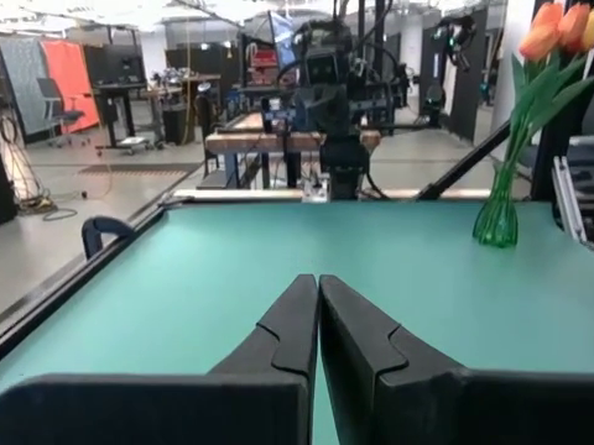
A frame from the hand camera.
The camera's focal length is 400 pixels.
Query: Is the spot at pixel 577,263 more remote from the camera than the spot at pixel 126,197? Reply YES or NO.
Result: NO.
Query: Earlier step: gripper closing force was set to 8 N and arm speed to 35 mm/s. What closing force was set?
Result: The gripper closing force was set to 8 N.
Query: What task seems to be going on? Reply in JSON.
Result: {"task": "unclear", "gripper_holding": null, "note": "The gripper is over a mostly clear table and no action is evident."}
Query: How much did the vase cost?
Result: I can't tell the vase's price from the photo.
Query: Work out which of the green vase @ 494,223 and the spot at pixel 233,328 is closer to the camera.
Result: The spot at pixel 233,328.
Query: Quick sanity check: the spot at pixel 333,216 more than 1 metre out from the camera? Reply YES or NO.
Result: NO.
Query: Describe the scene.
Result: A dark gripper reaches over a mostly empty green tabletop, with orange tulips in a green glass vase toward the right. Behind it is a workshop-like room with robotic equipment, a wooden-topped bench, desks and cables on the floor. A red-orange panel stands in the background on the left.
